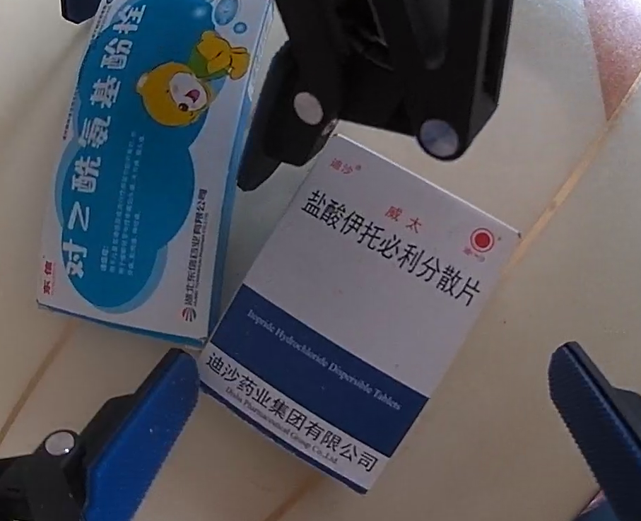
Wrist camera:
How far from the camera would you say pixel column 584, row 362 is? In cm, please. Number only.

8.8

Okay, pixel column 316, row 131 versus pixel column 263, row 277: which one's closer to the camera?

pixel column 316, row 131

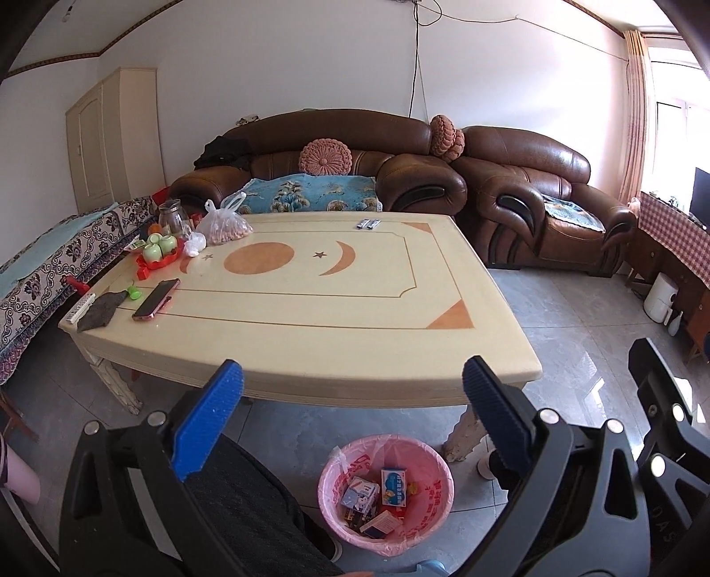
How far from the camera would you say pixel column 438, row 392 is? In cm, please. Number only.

42.0

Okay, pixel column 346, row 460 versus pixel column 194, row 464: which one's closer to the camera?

pixel column 194, row 464

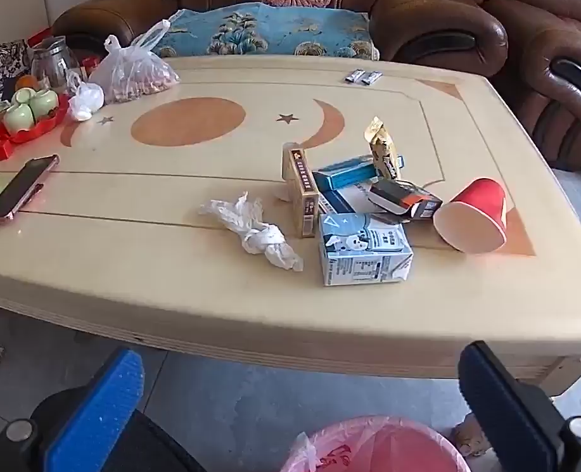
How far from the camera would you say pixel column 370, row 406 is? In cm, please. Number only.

73.9

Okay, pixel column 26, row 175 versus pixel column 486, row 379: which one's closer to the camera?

pixel column 486, row 379

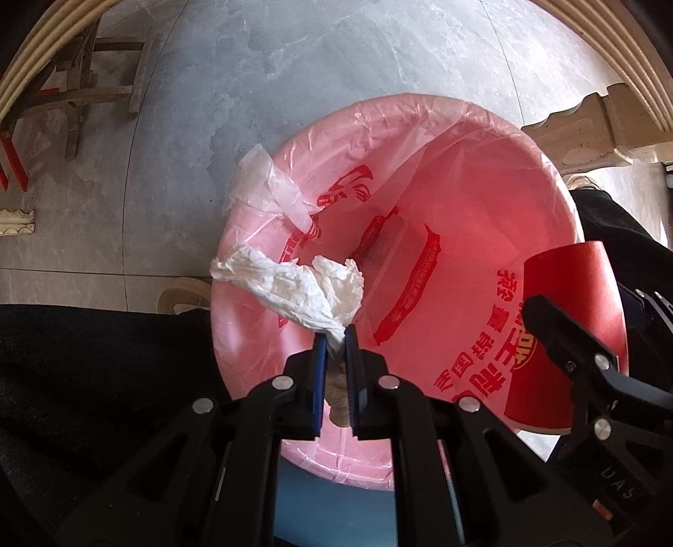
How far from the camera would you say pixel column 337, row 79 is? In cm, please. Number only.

35.3

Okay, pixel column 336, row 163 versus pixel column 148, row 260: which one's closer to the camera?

pixel column 336, row 163

